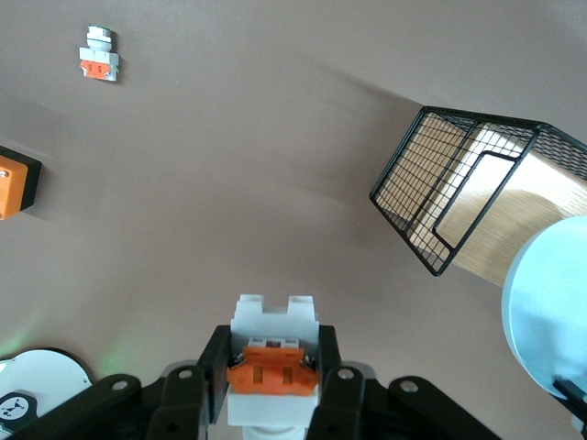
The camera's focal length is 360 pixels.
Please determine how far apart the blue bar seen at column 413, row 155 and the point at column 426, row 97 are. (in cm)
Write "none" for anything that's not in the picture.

none

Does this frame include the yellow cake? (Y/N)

N.

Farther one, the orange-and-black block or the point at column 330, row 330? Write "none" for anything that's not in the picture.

The orange-and-black block.

